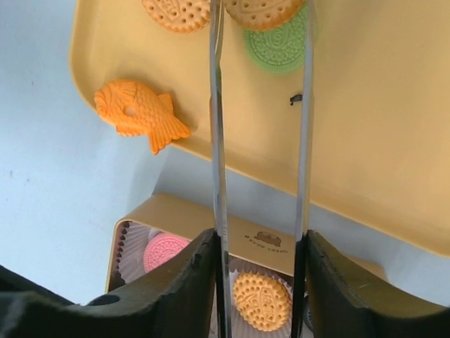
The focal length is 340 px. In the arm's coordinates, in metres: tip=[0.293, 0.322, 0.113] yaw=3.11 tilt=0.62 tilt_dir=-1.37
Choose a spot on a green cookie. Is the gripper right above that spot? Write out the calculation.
Green cookie: at (277, 48)
Going straight down, the gripper lands at: (282, 185)
Gap right in the picture ≈ -0.004 m
Gap up in the picture ≈ 0.085 m
Picture right, in the arm's axes = (cos(yaw), sin(yaw)) = (cos(3.11), sin(3.11)) = (-1.000, 0.032)
Picture up, in the arm's axes = (-sin(yaw), cos(yaw)) = (-0.032, -1.000)
Move = gap right × picture right + gap up × picture up = -0.004 × (-1.000, 0.032) + 0.085 × (-0.032, -1.000) = (0.001, -0.085) m
Target = tip + move = (0.293, 0.322) + (0.001, -0.085) = (0.294, 0.237) m
Distance to move = √(0.001² + (-0.085)²) = 0.085 m
Lined up (within 0.02 m)? 0.085 ≥ 0.02, so no
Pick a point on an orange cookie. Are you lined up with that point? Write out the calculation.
Orange cookie: at (262, 3)
Going straight down, the gripper lands at: (282, 185)
Gap right in the picture ≈ -0.010 m
Gap up in the picture ≈ 0.107 m
Picture right, in the arm's axes = (cos(yaw), sin(yaw)) = (cos(3.11), sin(3.11)) = (-1.000, 0.032)
Picture up, in the arm's axes = (-sin(yaw), cos(yaw)) = (-0.032, -1.000)
Move = gap right × picture right + gap up × picture up = -0.010 × (-1.000, 0.032) + 0.107 × (-0.032, -1.000) = (0.007, -0.107) m
Target = tip + move = (0.293, 0.322) + (0.007, -0.107) = (0.300, 0.215) m
Distance to move = √(0.007² + (-0.107)²) = 0.107 m
Lined up (within 0.02 m)? 0.107 ≥ 0.02, so no
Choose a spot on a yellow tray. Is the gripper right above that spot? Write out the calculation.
Yellow tray: at (415, 115)
Going straight down, the gripper lands at: (282, 185)
Gap right in the picture ≈ 0.082 m
Gap up in the picture ≈ 0.046 m
Picture right, in the arm's axes = (cos(yaw), sin(yaw)) = (cos(3.11), sin(3.11)) = (-1.000, 0.032)
Picture up, in the arm's axes = (-sin(yaw), cos(yaw)) = (-0.032, -1.000)
Move = gap right × picture right + gap up × picture up = 0.082 × (-1.000, 0.032) + 0.046 × (-0.032, -1.000) = (-0.083, -0.043) m
Target = tip + move = (0.293, 0.322) + (-0.083, -0.043) = (0.210, 0.279) m
Distance to move = √((-0.083)² + (-0.043)²) = 0.093 m
Lined up (within 0.02 m)? 0.093 ≥ 0.02, so no
